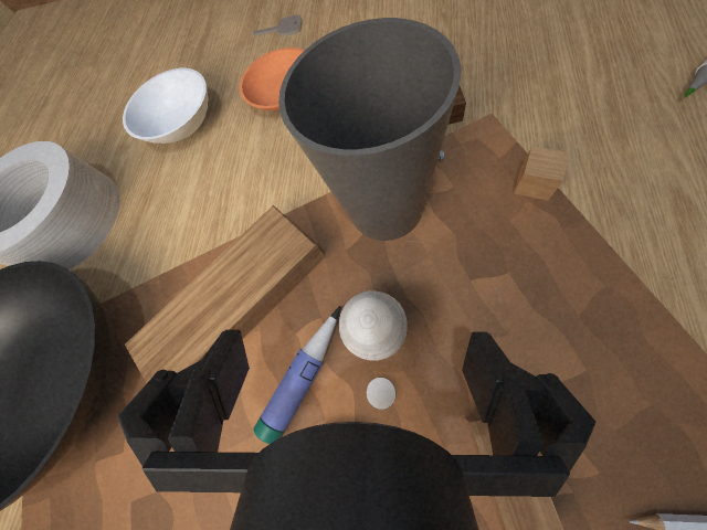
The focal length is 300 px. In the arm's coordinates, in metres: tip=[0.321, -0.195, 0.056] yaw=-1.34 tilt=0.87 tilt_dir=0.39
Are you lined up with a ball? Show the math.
Ball: at (372, 325)
Where the gripper would land if lowered straight down: (363, 354)
Error right in the image ≈ 0.007 m
Error up in the image ≈ 0.015 m
Image right, in the arm's axes = (cos(yaw), sin(yaw)) = (cos(-1.34), sin(-1.34)) = (0.229, -0.973)
Image up, in the arm's axes = (-sin(yaw), cos(yaw)) = (0.973, 0.229)
Move = error right × image right + error up × image up = 0.007 × (0.229, -0.973) + 0.015 × (0.973, 0.229) = (0.016, -0.003) m
Goal = tip + move = (0.321, -0.195) + (0.016, -0.003) = (0.337, -0.198) m
Distance to move = √(0.016² + (-0.003)²) = 0.016 m
Lined up (within 0.02 m)? 0.016 < 0.02, so yes
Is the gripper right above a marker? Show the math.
Marker: at (295, 384)
Where the gripper would land if lowered straight down: (363, 354)
Error right in the image ≈ -0.046 m
Error up in the image ≈ -0.018 m
Image right, in the arm's axes = (cos(yaw), sin(yaw)) = (cos(-1.34), sin(-1.34)) = (0.229, -0.973)
Image up, in the arm's axes = (-sin(yaw), cos(yaw)) = (0.973, 0.229)
Move = error right × image right + error up × image up = -0.046 × (0.229, -0.973) + (-0.018) × (0.973, 0.229) = (-0.028, 0.041) m
Goal = tip + move = (0.321, -0.195) + (-0.028, 0.041) = (0.293, -0.154) m
Distance to move = √((-0.028)² + 0.041²) = 0.050 m
Lined up (within 0.02 m)? 0.050 ≥ 0.02, so no
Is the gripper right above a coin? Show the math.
Coin: at (381, 393)
Where the gripper would land if lowered straight down: (363, 354)
Error right in the image ≈ 0.006 m
Error up in the image ≈ -0.022 m
Image right, in the arm's axes = (cos(yaw), sin(yaw)) = (cos(-1.34), sin(-1.34)) = (0.229, -0.973)
Image up, in the arm's axes = (-sin(yaw), cos(yaw)) = (0.973, 0.229)
Move = error right × image right + error up × image up = 0.006 × (0.229, -0.973) + (-0.022) × (0.973, 0.229) = (-0.020, -0.011) m
Goal = tip + move = (0.321, -0.195) + (-0.020, -0.011) = (0.301, -0.206) m
Distance to move = √((-0.020)² + (-0.011)²) = 0.023 m
Lined up (within 0.02 m)? 0.023 ≥ 0.02, so no
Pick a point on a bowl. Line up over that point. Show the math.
Bowl: at (46, 369)
Where the gripper would land if lowered straight down: (363, 354)
Error right in the image ≈ -0.266 m
Error up in the image ≈ -0.010 m
Image right, in the arm's axes = (cos(yaw), sin(yaw)) = (cos(-1.34), sin(-1.34)) = (0.229, -0.973)
Image up, in the arm's axes = (-sin(yaw), cos(yaw)) = (0.973, 0.229)
Move = error right × image right + error up × image up = -0.266 × (0.229, -0.973) + (-0.010) × (0.973, 0.229) = (-0.071, 0.257) m
Goal = tip + move = (0.321, -0.195) + (-0.071, 0.257) = (0.250, 0.062) m
Distance to move = √((-0.071)² + 0.257²) = 0.267 m
Lined up before the move (within 0.02 m)? 0.267 ≥ 0.02, so no
